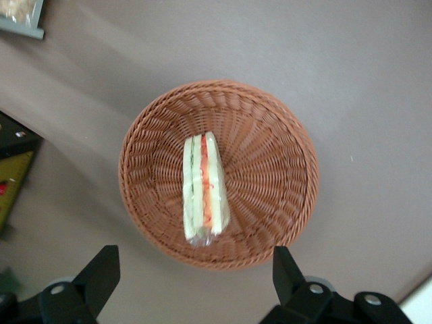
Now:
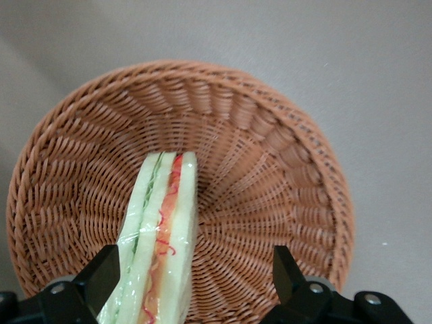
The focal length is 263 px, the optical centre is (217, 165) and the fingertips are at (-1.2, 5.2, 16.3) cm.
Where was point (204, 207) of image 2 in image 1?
[226, 162]
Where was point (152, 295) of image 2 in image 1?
[207, 208]
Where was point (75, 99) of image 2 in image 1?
[140, 120]
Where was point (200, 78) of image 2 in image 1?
[203, 90]
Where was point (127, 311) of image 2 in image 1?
[197, 218]
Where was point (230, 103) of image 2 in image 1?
[224, 97]
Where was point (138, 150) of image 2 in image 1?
[179, 138]
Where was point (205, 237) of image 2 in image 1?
[231, 180]
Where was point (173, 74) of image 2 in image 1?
[188, 92]
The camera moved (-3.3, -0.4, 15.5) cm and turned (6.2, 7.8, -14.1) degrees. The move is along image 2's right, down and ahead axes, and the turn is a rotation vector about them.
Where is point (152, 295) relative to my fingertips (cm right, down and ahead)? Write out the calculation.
In image 1: (207, 208)
Lens distortion: small
With the camera's turn undone = (207, 208) rotated by (-6.2, -7.8, 14.1) degrees = (156, 230)
Parallax in y = 230 - 295 = -65 px
Pixels from centre = 230 - 165 = 65 px
Depth = (focal length · move down - pixels from centre · move ahead) / parallax = (263 · (-0.4) - 65 · 15.5) / (-65) = (-105.2 - 1007.5) / (-65) = -1112.7 / (-65) = 17.1 cm
Right of the camera = (x - centre x) · depth / focal length = (152 - 217) · 17.1 / 263 = -4.2 cm
Down from the camera = (y - centre y) · depth / focal length = (295 - 165) · 17.1 / 263 = 8.5 cm
From the fingertips = (right, down, depth) - fingertips = (-4.2, 8.5, 17.1) - (-1.2, 5.2, 16.3) = (-3.0, 3.3, 0.8) cm
Between the fingers? no
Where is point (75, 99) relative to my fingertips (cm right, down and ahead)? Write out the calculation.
In image 1: (140, 120)
Lens distortion: small
With the camera's turn undone = (140, 120) rotated by (-6.2, -7.8, 14.1) degrees = (112, 125)
Parallax in x = 112 - 75 = 37 px
Pixels from centre = 112 - 217 = -105 px
Depth = (focal length · move right - pixels from centre · move ahead) / parallax = (263 · (-3.3) - (-105) · 15.5) / 37 = (-867.9 - (-1627.5)) / 37 = 759.6 / 37 = 20.5 cm
Right of the camera = (x - centre x) · depth / focal length = (75 - 217) · 20.5 / 263 = -11.1 cm
Down from the camera = (y - centre y) · depth / focal length = (99 - 165) · 20.5 / 263 = -5.1 cm
From the fingertips = (right, down, depth) - fingertips = (-11.1, -5.1, 20.5) - (-1.2, 5.2, 16.3) = (-9.9, -10.3, 4.2) cm
Between the fingers? no
